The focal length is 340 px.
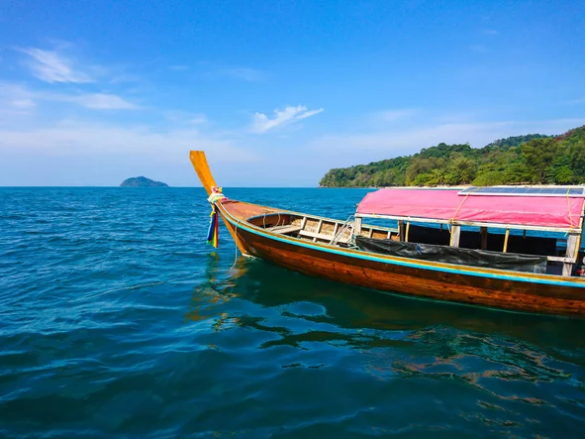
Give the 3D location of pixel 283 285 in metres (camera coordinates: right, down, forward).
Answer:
(-0.30, 2.25, 11.44)

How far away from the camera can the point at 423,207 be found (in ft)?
32.8

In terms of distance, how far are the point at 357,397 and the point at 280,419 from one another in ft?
4.50

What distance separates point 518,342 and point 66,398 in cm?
892

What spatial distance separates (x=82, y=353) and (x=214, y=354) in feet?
8.70

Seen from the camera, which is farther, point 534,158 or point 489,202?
point 534,158

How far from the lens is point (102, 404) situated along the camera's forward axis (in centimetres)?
529

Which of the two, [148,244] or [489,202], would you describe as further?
[148,244]

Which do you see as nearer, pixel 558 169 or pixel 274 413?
pixel 274 413

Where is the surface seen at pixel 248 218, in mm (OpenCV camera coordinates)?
(-1844, -36, 14307)

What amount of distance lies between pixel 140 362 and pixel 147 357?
0.68 feet

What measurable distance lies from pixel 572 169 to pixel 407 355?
88.8m

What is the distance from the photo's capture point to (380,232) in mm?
13956

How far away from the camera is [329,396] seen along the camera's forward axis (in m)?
5.58

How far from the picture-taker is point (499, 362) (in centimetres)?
672

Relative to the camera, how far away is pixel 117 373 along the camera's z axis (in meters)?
6.10

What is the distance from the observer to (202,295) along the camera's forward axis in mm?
10409

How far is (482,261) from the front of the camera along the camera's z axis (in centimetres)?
888

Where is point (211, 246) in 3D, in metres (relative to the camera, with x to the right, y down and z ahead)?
(-4.32, 1.43, 17.97)

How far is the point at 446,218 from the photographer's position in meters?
9.44

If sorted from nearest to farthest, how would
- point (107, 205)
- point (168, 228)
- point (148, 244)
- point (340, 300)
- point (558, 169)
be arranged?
point (340, 300) → point (148, 244) → point (168, 228) → point (107, 205) → point (558, 169)

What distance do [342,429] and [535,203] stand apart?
7498mm

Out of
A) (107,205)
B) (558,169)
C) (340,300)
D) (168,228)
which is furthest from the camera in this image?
(558,169)
